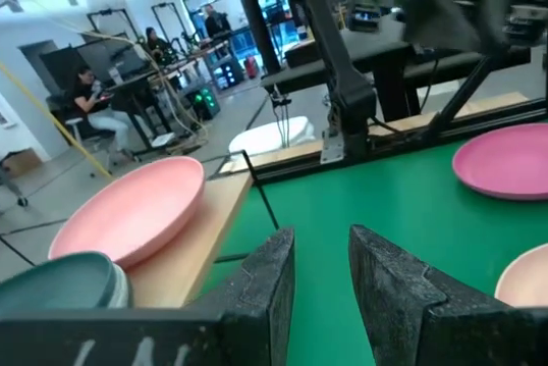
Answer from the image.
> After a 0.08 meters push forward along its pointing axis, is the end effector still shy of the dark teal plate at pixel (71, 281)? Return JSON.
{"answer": true}
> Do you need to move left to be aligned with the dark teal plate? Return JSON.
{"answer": true}
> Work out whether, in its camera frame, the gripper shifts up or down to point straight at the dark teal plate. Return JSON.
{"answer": "down"}
